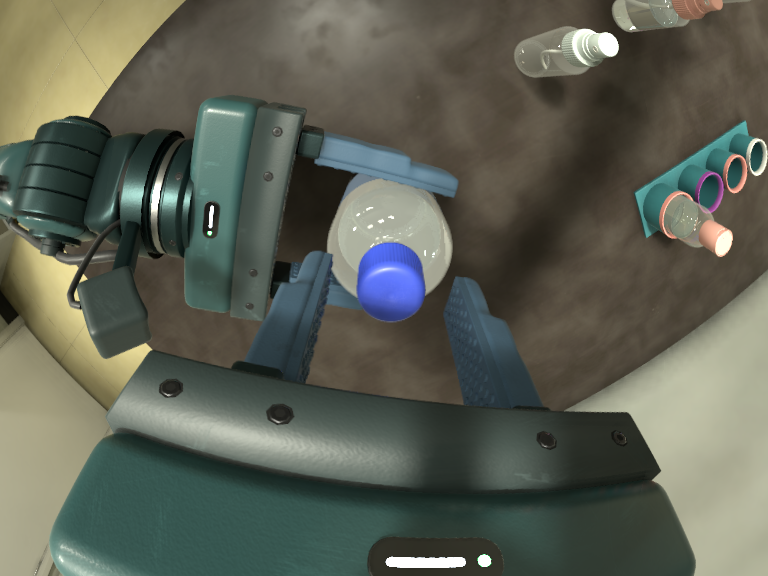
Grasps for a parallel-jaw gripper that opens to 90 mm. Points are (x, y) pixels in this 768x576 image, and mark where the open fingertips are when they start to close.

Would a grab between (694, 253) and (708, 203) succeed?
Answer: Yes

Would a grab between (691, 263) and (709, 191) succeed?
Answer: Yes

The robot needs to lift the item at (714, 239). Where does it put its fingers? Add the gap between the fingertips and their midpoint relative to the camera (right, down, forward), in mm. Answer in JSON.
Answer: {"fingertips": [[690, 251], [710, 206]], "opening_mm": 45, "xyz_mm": [272, -51, 223]}

